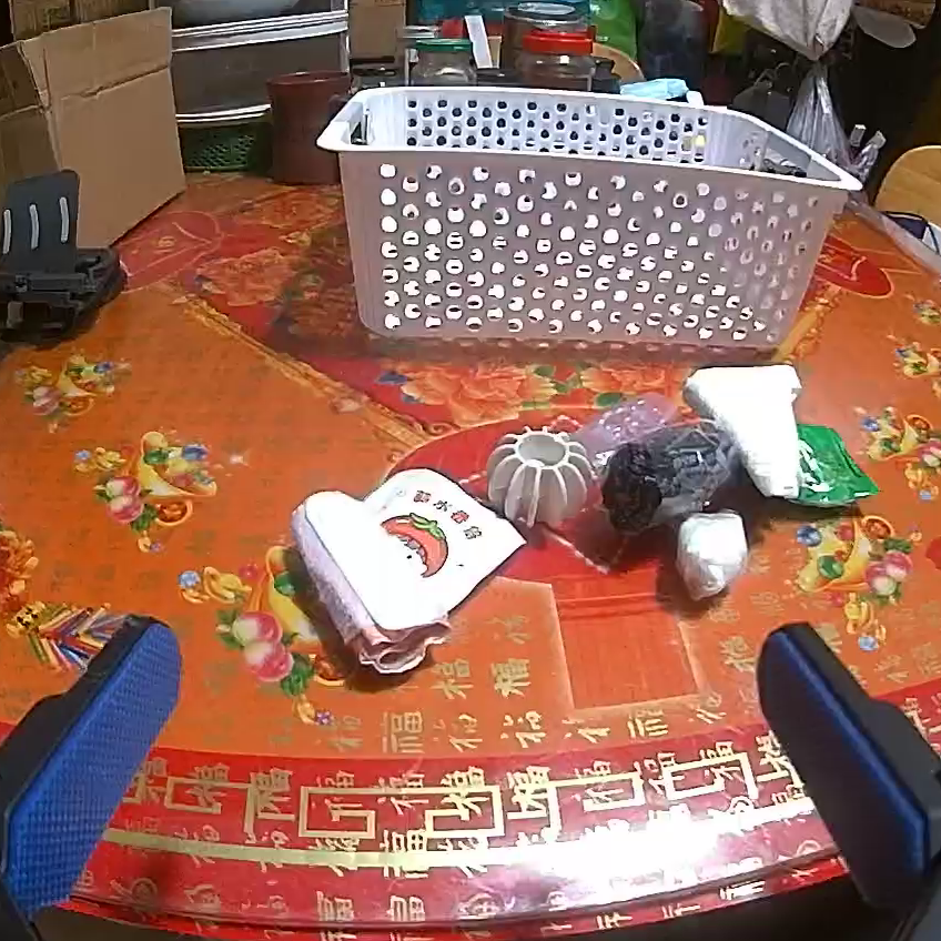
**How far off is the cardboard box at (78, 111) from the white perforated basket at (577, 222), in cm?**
Roughly 40.7 cm.

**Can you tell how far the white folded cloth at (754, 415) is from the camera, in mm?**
Roughly 289 mm.

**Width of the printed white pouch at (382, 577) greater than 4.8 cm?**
Yes.

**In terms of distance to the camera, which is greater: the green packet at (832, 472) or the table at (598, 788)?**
The green packet.

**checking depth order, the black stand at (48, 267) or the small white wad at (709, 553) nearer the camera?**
The small white wad.

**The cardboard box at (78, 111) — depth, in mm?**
Roughly 438 mm.

